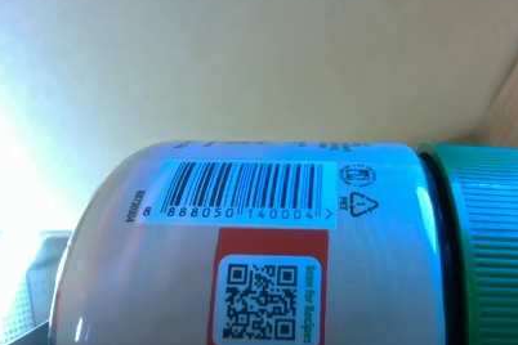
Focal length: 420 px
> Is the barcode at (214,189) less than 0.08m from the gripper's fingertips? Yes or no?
Yes.
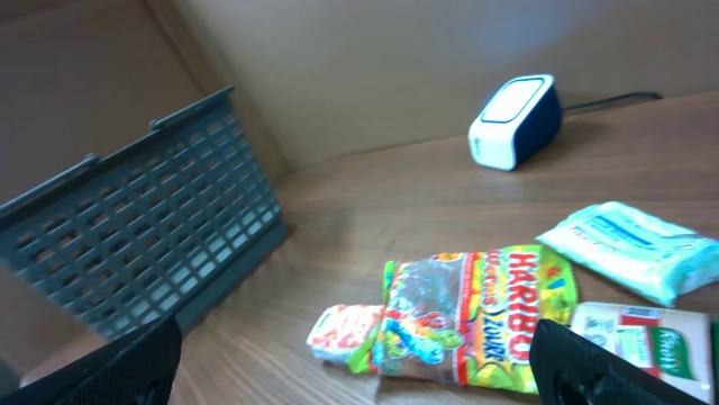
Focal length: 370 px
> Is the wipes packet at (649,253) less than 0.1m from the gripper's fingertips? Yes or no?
No.
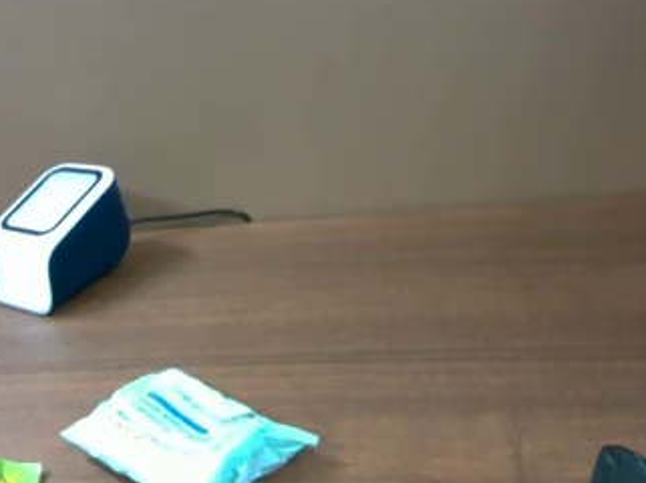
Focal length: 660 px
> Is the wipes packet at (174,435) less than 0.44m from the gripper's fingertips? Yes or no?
Yes.
